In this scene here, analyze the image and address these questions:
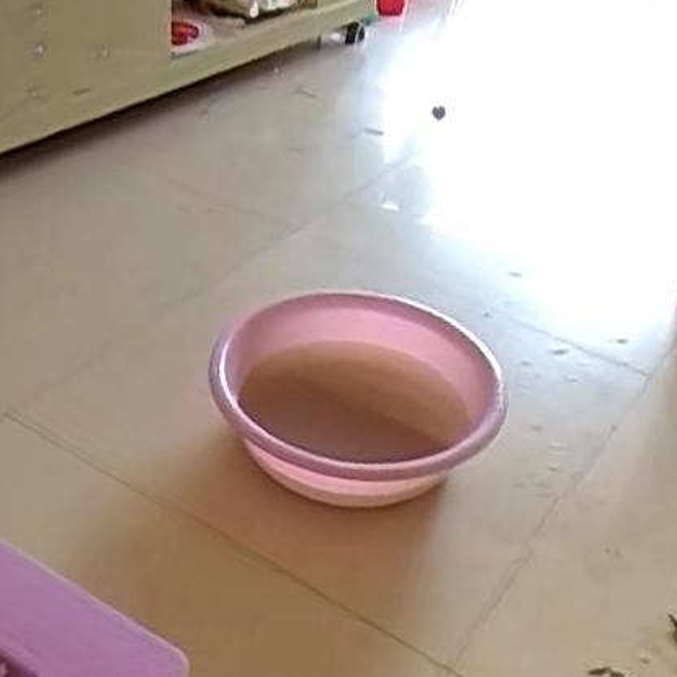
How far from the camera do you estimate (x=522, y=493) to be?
1182mm

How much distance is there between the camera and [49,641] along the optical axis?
74.2cm

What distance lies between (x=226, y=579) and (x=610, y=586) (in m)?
0.417

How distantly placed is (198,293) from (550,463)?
22.59 inches

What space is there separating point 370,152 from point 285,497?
0.875 metres

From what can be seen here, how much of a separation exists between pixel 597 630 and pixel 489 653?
124mm

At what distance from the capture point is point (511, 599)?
1.076 m

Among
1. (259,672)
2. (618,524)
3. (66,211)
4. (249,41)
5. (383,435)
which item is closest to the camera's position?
(259,672)

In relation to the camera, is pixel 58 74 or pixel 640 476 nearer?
pixel 640 476

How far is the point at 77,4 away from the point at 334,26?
2.109 ft

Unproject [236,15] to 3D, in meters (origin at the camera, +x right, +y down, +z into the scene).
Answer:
(-0.195, -0.617, 1.923)

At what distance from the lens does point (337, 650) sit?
1014 mm

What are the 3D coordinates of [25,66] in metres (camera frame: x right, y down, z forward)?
(-0.500, -0.435, 1.601)

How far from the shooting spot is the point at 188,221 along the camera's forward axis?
5.343ft

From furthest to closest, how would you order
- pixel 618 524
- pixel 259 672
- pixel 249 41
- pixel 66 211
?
pixel 249 41 > pixel 66 211 > pixel 618 524 > pixel 259 672

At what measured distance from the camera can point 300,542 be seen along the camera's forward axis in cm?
114.9

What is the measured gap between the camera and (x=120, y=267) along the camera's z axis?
5.050 ft

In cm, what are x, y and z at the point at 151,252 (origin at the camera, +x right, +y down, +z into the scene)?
(-29.2, -13.4, 156.7)

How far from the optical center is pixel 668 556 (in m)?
1.131

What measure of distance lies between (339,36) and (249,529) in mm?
1308

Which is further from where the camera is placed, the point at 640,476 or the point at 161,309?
the point at 161,309

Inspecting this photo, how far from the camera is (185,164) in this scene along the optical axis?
5.695ft

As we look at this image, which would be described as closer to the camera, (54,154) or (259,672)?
(259,672)
